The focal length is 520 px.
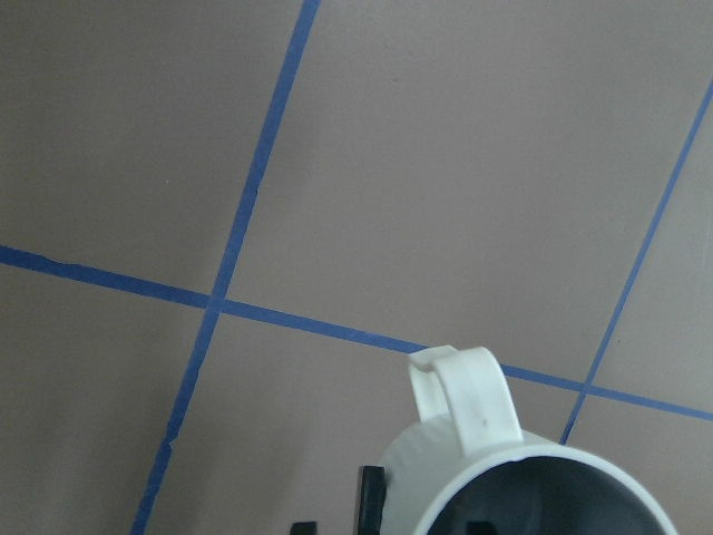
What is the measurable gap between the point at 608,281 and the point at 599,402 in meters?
0.137

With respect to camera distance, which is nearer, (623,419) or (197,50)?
(197,50)

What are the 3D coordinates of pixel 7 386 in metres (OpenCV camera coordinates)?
(-0.205, 0.068, 0.303)

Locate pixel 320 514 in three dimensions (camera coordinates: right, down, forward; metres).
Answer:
(-0.030, 0.200, 0.424)

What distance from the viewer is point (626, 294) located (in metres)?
0.526

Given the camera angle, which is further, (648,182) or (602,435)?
(602,435)

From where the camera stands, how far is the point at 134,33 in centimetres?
28.8

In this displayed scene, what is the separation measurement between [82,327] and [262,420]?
14.0cm

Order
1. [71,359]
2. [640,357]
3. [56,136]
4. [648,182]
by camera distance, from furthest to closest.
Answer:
1. [640,357]
2. [648,182]
3. [71,359]
4. [56,136]

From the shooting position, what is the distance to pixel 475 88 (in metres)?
0.391

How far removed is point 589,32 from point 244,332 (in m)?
0.366

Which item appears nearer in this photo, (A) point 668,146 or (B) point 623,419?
(A) point 668,146

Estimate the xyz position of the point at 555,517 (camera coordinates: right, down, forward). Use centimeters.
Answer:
(8.8, 11.0, 23.0)

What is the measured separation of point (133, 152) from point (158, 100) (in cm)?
3.3

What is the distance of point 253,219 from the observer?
0.342 meters

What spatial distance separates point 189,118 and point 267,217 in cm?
7.8

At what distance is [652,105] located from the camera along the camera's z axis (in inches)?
18.74

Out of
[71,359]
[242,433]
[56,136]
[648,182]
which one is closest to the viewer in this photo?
[56,136]

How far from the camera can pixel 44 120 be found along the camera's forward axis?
28.0 centimetres

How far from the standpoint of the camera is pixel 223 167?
32.6 cm

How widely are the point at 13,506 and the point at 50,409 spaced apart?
67mm

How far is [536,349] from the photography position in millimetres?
487

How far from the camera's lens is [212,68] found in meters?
0.310
